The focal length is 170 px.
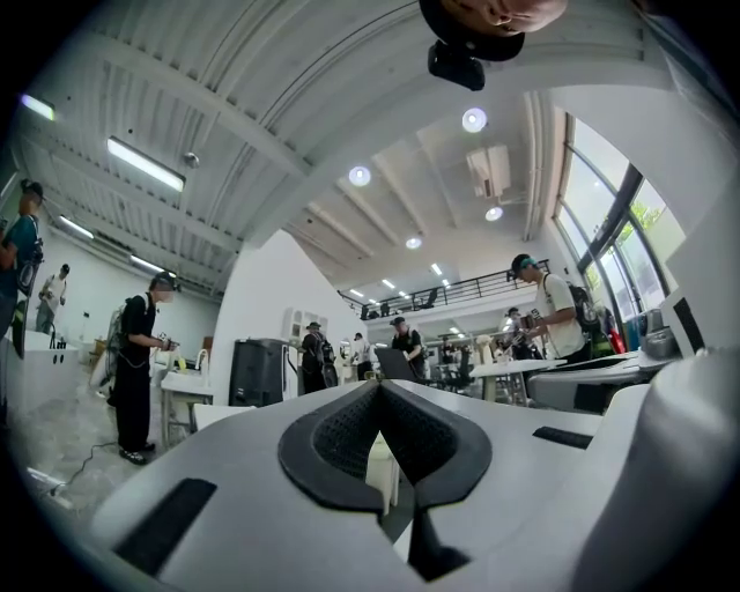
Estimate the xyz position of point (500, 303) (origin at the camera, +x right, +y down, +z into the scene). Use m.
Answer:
(3.530, 0.253, 4.251)

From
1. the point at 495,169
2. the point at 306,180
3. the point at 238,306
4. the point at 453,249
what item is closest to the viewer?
the point at 306,180

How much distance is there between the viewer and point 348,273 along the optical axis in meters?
6.79

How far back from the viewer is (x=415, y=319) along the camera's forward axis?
5545 mm

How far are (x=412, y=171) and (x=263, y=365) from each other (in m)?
4.48

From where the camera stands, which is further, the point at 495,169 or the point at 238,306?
the point at 495,169

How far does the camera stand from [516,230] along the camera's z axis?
445.1 centimetres

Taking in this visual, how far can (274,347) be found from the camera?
5.897 ft

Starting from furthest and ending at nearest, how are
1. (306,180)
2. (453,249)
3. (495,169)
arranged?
(453,249)
(495,169)
(306,180)

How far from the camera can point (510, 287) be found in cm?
436.9

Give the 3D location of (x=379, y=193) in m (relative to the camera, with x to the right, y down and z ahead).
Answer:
(0.161, -2.543, 4.038)

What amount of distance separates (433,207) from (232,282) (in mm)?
4833

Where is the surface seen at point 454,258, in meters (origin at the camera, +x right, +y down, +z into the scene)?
(2.587, -1.147, 5.192)

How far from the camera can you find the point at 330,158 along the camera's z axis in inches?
47.74

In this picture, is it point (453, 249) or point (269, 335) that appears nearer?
point (269, 335)

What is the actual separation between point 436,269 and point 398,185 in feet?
10.01

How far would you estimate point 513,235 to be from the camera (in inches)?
175.38

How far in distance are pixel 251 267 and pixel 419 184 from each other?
396.9 centimetres

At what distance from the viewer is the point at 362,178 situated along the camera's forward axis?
11.665 ft

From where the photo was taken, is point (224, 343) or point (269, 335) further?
point (269, 335)

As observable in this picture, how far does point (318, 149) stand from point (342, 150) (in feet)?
1.21

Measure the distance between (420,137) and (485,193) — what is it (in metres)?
2.17

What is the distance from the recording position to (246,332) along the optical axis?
2115 mm
